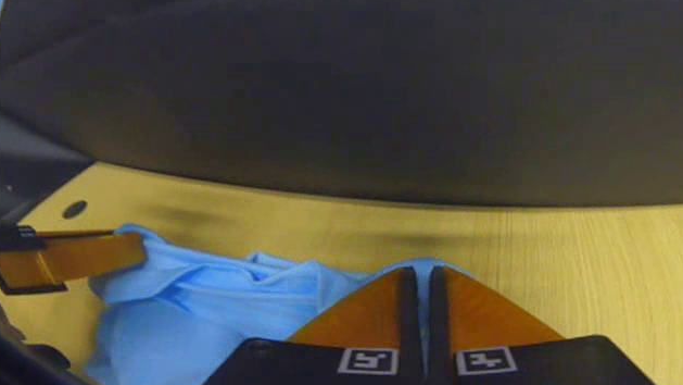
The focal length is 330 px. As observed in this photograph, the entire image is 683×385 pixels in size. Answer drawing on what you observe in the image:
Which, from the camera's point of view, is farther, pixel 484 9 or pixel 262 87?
pixel 262 87

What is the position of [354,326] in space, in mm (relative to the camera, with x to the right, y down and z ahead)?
(2, 50, 99)

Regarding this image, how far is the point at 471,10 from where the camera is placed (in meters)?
0.13

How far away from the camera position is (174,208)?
0.44 m

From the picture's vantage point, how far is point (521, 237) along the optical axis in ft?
0.88

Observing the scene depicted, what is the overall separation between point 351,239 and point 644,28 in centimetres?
31.7

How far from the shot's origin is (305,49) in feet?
0.61

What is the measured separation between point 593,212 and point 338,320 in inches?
11.39

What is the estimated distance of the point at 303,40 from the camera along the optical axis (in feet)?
0.59

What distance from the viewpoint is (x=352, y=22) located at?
6.33 inches

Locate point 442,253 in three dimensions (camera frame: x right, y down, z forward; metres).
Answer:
(0.089, 0.065, 0.286)

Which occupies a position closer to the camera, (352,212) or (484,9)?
(484,9)

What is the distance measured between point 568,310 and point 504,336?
6.80 inches

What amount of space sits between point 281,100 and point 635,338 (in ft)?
1.13

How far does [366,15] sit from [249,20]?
0.263 feet

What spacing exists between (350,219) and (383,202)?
42 mm

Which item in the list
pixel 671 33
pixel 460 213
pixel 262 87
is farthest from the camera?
pixel 460 213

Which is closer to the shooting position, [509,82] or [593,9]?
[593,9]

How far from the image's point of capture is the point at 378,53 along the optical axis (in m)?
0.17

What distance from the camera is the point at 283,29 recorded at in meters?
0.18

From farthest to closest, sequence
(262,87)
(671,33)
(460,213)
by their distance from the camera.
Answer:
(460,213) → (262,87) → (671,33)

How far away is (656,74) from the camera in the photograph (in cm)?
11.1

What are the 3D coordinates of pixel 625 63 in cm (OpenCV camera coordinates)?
(15.7, -7.9, 11.7)
